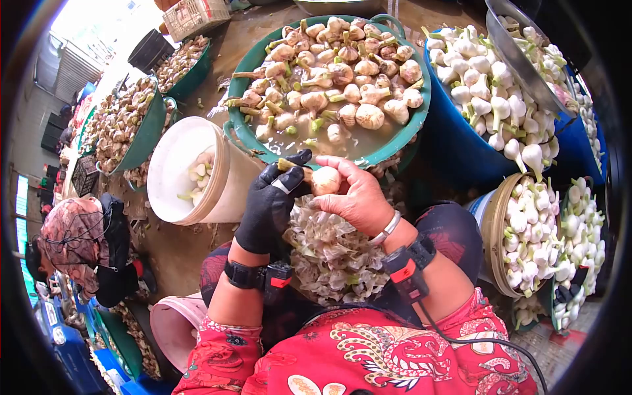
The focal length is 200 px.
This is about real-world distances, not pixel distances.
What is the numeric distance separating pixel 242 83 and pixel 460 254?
0.65m

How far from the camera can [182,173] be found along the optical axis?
2.087 feet

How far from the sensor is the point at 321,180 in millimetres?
276

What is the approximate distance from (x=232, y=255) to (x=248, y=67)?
20.92 inches

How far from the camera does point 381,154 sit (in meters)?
0.39

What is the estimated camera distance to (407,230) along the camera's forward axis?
9.14 inches

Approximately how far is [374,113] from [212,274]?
1.473 feet

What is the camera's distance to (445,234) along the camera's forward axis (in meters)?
0.25

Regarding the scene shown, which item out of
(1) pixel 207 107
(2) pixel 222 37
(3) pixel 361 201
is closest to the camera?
(3) pixel 361 201

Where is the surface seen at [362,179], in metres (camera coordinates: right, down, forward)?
(0.062, -0.014, 0.254)

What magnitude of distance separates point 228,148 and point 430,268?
0.51 meters

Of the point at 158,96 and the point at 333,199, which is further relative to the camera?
the point at 158,96

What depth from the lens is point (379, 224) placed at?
0.24m

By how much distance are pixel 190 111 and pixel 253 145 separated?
2.986ft

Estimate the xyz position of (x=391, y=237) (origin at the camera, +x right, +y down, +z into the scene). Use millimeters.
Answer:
(95, 59, 234)

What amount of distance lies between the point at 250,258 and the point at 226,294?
7.0 centimetres

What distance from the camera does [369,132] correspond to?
0.42 m

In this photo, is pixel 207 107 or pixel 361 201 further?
pixel 207 107

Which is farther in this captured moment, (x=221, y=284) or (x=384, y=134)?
(x=384, y=134)

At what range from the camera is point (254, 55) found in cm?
50.3

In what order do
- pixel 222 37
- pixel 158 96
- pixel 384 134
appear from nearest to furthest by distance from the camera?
pixel 384 134
pixel 158 96
pixel 222 37

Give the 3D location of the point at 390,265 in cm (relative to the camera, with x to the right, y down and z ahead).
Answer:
(7.9, 7.9, 19.2)

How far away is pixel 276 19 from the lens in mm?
1042
